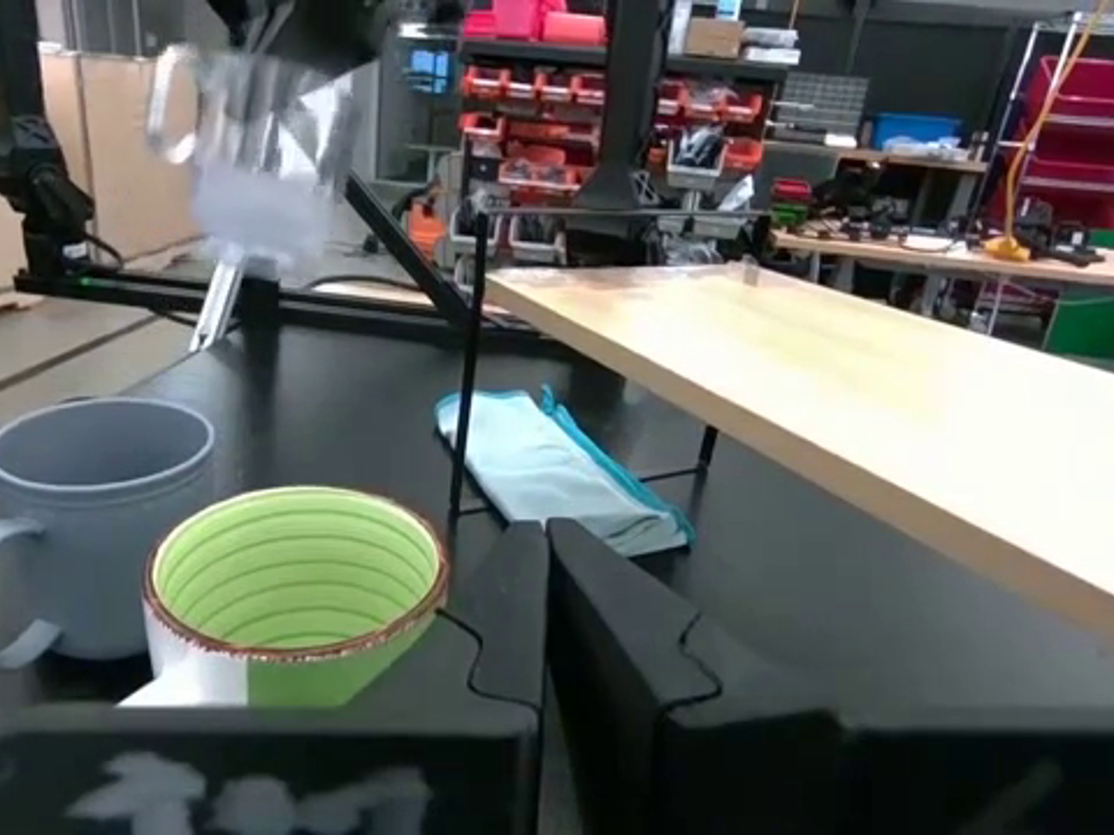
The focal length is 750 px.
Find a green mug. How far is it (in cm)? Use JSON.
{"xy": [295, 578], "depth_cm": 26.5}
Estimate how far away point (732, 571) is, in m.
0.421
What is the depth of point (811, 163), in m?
2.780
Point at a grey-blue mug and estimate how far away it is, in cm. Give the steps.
Location: (100, 462)
Edges: (20, 667), (130, 399)
Size in the image = √((130 - 20)² + (667 - 399)²) = 290 px
Physical size ≈ 12.3 cm
Depth = focal length · physical size / size in the image = 750 · 12.3 / 290 = 31.8 cm
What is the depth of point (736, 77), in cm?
238.1
